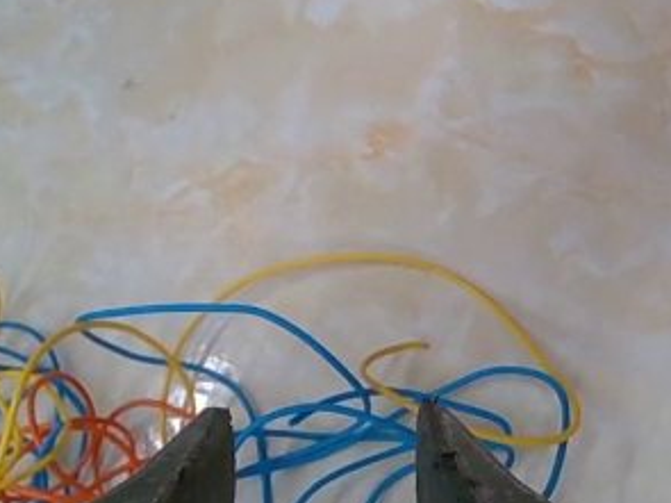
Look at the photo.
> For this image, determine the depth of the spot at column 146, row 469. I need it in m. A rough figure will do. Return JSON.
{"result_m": 0.11}
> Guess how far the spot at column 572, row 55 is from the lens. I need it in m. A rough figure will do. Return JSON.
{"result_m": 0.26}
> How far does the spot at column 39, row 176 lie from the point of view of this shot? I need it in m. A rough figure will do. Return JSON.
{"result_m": 0.30}
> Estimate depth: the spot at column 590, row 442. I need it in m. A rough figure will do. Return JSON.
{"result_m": 0.22}
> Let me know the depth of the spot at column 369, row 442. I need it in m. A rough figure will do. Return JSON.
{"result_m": 0.24}
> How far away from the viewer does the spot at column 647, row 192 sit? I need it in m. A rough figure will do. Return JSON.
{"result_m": 0.24}
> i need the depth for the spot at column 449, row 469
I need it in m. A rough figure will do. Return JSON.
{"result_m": 0.11}
